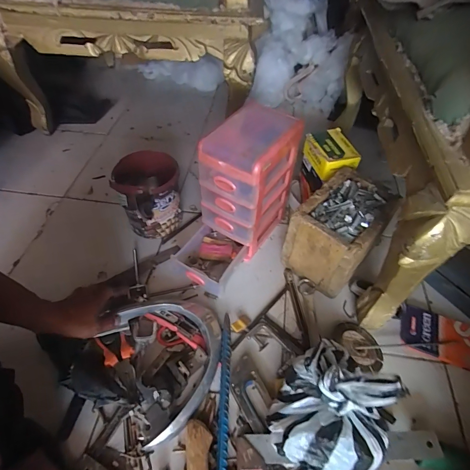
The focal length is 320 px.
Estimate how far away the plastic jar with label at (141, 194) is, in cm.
74.3
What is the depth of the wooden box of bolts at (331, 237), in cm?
67.0
